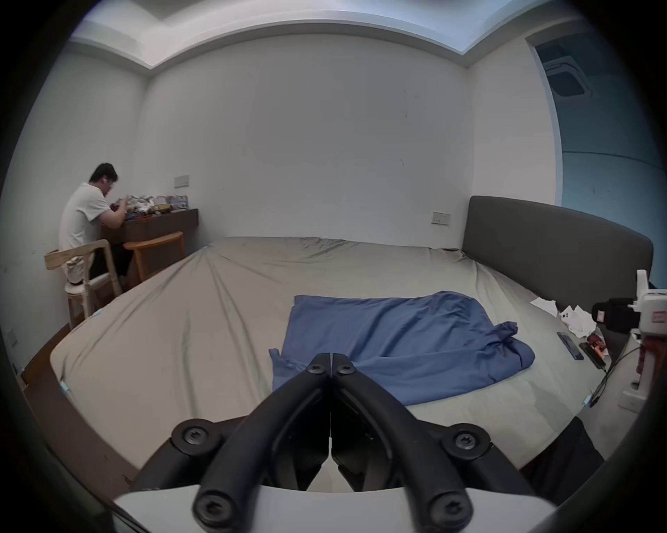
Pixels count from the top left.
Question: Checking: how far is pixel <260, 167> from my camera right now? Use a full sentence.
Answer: The depth of pixel <260, 167> is 1.281 metres.

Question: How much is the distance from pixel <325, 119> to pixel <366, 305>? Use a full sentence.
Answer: The Euclidean distance from pixel <325, 119> to pixel <366, 305> measures 1.329 metres.

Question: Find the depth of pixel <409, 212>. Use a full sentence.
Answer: The range from the camera to pixel <409, 212> is 1.422 metres.

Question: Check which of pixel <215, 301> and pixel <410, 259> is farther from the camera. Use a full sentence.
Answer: Ranking pixel <215, 301> and pixel <410, 259> by depth, the farther comes out as pixel <410, 259>.

